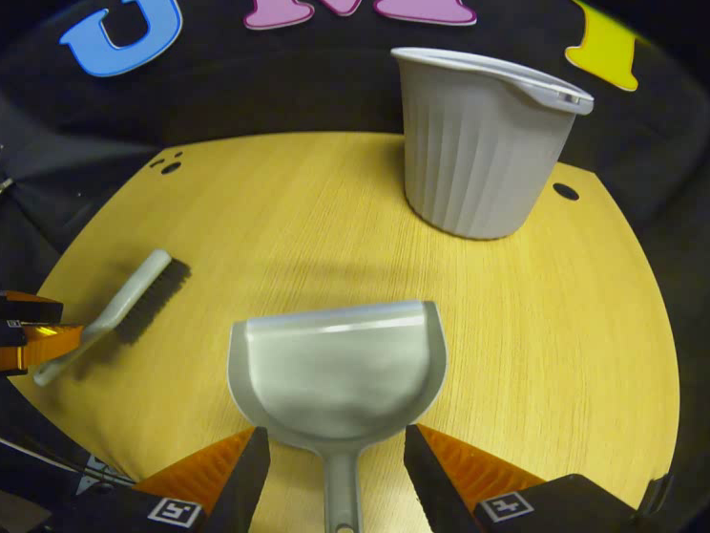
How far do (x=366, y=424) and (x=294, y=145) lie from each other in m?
0.624

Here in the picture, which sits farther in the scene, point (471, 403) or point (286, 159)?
point (286, 159)

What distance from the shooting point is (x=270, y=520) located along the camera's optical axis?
0.183m

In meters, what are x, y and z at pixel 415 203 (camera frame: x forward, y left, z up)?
(0.428, -0.088, 0.103)

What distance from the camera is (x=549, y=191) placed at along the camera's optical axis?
48.2 cm

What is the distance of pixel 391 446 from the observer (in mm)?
235

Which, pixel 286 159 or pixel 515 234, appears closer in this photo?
pixel 515 234

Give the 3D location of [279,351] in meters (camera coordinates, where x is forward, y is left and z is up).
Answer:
(0.298, 0.078, -0.099)

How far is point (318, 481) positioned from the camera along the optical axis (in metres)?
0.214

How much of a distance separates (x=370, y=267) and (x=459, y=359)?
0.165 m

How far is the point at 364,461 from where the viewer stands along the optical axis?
0.226 m

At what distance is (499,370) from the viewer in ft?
0.917

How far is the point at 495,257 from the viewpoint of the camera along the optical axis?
382 millimetres

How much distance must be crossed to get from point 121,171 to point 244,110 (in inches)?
19.34

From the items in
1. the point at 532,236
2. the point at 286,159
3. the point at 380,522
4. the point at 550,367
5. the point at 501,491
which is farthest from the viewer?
the point at 286,159

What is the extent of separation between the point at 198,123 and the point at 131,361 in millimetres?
647

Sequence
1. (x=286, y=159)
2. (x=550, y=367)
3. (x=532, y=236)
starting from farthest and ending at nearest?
(x=286, y=159) → (x=532, y=236) → (x=550, y=367)

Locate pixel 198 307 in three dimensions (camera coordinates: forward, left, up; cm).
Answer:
(35.3, 20.0, -5.5)

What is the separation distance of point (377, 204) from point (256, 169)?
0.911 feet

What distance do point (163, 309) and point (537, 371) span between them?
1.557ft

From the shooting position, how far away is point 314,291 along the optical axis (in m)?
0.360

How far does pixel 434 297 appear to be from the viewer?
1.135 feet

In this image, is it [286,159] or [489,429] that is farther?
[286,159]
